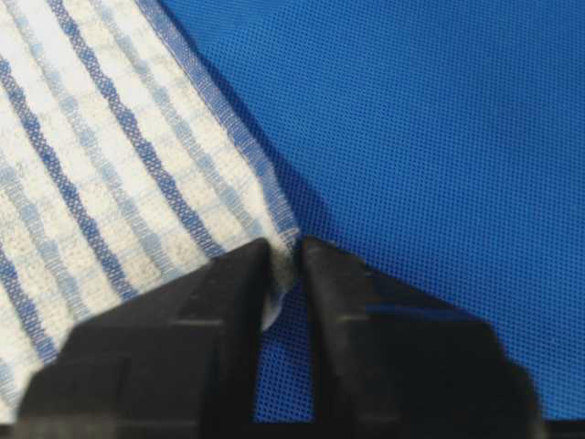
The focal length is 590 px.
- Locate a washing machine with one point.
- no washing machine in this image
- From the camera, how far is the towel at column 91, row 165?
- ~177 mm
